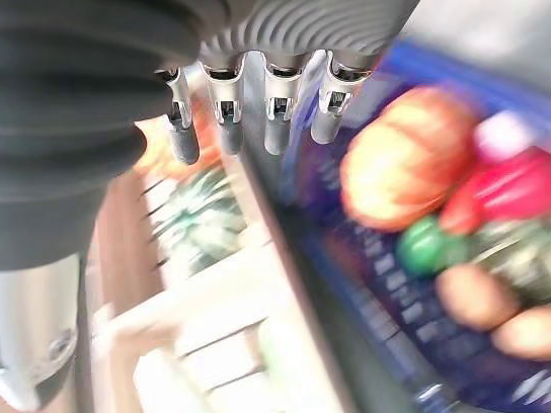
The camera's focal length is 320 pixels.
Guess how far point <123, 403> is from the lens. About 51.2cm
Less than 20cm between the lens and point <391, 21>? Yes
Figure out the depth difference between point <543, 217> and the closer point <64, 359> About 35.8cm
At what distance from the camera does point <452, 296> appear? About 47.0cm
